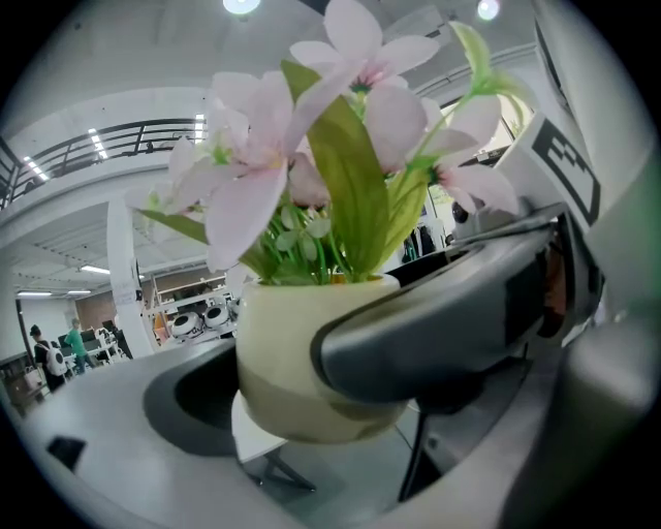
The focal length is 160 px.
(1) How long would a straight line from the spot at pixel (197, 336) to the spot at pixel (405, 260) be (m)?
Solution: About 4.400 m, straight-line.
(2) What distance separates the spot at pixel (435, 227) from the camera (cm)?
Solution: It's roughly 338.3 cm from the lens.
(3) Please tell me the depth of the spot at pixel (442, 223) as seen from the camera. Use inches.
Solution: 131.2 in from the camera.
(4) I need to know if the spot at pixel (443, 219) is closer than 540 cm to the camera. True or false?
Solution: True.
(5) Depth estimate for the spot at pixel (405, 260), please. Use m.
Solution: I'd estimate 3.925 m.
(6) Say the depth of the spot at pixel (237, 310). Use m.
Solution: Depth: 1.698 m.
